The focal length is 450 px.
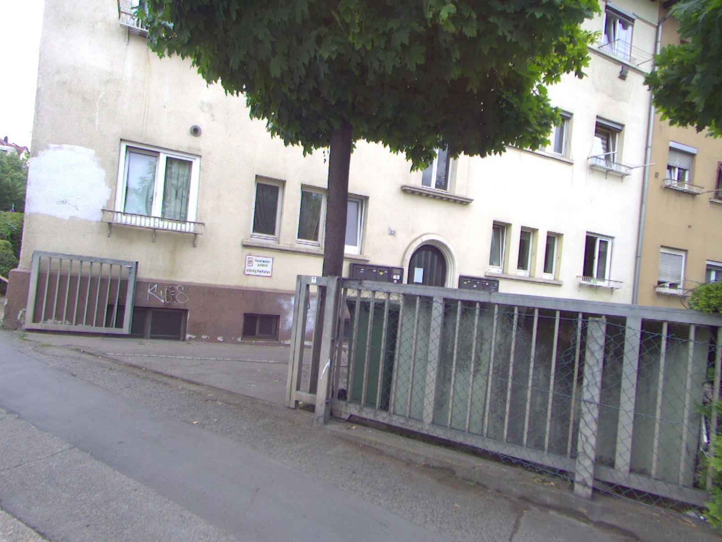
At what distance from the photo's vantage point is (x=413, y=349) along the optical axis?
367 centimetres

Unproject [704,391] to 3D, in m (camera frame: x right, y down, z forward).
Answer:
(2.11, 0.71, 2.71)

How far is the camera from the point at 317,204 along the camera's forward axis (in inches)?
359

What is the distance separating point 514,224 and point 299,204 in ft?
17.2

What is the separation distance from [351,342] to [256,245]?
14.3 ft

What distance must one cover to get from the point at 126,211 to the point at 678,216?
47.2 ft

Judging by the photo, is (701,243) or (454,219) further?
(701,243)

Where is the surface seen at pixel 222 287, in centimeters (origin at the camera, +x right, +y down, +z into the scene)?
(-239, 27, 769)

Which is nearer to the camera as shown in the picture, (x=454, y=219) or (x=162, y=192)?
(x=162, y=192)

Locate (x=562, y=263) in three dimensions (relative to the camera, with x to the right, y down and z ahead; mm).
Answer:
(5072, -173, 11241)

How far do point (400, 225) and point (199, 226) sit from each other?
3.96 metres

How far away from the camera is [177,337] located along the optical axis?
7.55 meters

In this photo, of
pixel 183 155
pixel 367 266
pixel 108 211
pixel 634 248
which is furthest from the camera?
pixel 634 248

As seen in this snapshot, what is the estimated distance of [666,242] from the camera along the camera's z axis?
42.3 ft

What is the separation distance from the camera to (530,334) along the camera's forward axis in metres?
3.22

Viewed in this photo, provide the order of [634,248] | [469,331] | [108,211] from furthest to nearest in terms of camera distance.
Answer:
1. [634,248]
2. [108,211]
3. [469,331]

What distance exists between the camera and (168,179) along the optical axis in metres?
7.48

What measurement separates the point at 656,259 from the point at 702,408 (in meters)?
11.9

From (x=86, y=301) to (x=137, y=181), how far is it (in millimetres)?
2020

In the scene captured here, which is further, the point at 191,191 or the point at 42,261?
the point at 191,191

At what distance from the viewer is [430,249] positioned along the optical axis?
380 inches

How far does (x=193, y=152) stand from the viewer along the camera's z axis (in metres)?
7.52

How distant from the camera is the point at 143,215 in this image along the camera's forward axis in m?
7.36
